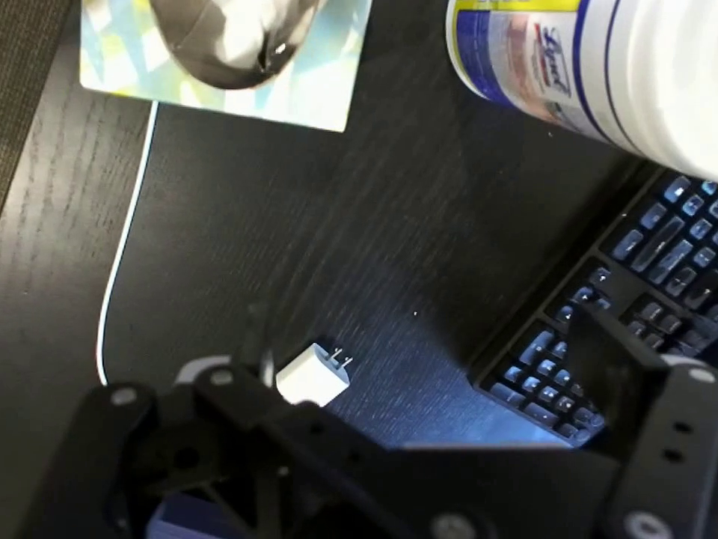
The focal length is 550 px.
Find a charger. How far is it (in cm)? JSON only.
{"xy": [312, 379], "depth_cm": 44.0}
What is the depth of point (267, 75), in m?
0.24
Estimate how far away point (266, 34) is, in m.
0.23
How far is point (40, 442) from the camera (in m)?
0.46
